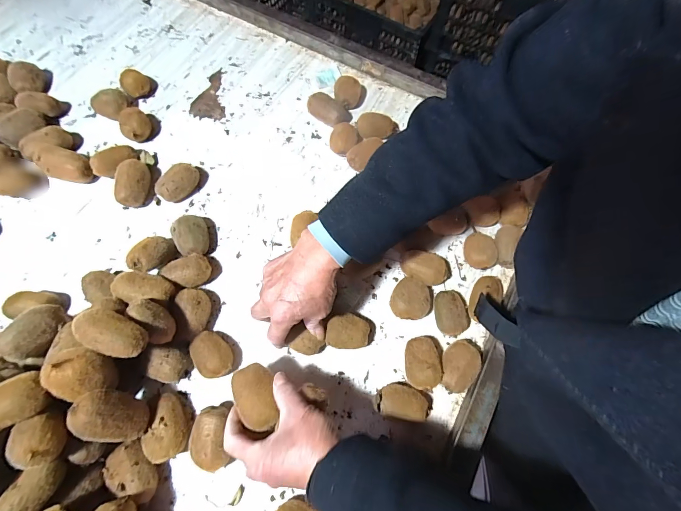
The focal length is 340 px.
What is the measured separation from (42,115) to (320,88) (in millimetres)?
502

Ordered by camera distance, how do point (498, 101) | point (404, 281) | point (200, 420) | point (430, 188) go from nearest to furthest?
point (498, 101) → point (430, 188) → point (200, 420) → point (404, 281)

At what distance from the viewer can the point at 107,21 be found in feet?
2.408

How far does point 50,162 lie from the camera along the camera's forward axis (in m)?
0.549

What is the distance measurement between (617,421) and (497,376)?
284 mm

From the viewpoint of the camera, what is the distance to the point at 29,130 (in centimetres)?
58.0

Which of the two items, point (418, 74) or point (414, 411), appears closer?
point (414, 411)

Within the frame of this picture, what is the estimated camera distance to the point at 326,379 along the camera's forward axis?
45.8 centimetres

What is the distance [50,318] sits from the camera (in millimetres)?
420

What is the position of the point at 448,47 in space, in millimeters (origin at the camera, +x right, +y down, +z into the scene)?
(371, -712, 1153)

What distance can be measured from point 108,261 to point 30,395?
0.740ft

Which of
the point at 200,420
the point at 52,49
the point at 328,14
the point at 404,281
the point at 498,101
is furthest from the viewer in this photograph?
the point at 328,14

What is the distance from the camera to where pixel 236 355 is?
0.467m

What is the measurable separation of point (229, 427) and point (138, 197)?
1.276 feet

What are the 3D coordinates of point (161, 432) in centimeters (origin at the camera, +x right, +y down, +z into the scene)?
(-21.5, 21.3, 40.6)

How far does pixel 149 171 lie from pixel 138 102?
0.183 metres

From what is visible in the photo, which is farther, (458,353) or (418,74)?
(418,74)

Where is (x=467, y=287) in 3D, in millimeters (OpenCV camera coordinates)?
(191, 48, 508)

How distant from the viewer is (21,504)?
1.107ft

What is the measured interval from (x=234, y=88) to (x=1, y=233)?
462mm

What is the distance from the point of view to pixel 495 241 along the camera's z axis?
50.9cm

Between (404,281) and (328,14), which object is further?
(328,14)

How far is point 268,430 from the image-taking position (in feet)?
1.230
